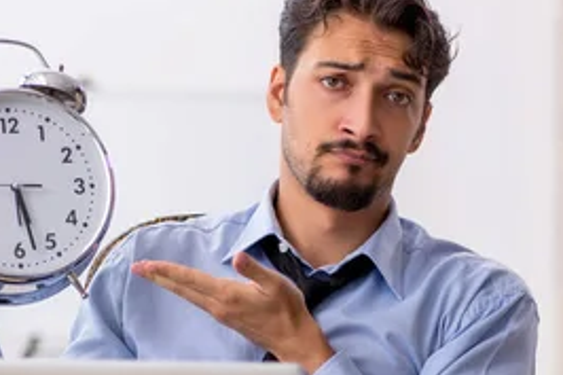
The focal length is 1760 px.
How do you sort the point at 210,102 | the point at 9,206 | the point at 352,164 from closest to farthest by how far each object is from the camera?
1. the point at 9,206
2. the point at 352,164
3. the point at 210,102

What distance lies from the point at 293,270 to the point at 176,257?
0.54ft

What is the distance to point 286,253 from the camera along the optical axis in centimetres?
228

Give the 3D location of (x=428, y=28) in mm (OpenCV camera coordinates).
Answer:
(182, -197, 2199)

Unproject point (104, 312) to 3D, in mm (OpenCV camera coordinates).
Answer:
(-227, 161, 2258)

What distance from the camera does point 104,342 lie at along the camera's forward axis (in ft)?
7.29

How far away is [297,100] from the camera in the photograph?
2.24 metres

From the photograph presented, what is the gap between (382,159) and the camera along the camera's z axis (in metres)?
2.17

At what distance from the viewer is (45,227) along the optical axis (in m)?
1.71

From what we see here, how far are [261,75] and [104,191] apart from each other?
9.64 feet

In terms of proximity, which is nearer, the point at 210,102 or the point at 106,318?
the point at 106,318

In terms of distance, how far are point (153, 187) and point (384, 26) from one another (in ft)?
7.91

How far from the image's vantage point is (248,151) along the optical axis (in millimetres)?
4596

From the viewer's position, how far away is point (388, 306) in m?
2.23

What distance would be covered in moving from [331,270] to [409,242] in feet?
0.41

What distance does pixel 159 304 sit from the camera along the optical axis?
2.23m

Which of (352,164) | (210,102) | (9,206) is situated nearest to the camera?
(9,206)

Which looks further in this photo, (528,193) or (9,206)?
(528,193)

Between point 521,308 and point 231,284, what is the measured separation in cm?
52

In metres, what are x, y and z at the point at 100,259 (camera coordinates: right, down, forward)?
(-0.25, 0.10, 2.39)

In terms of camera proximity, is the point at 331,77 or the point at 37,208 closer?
the point at 37,208

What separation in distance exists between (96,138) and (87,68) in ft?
9.59

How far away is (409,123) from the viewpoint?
2182 millimetres
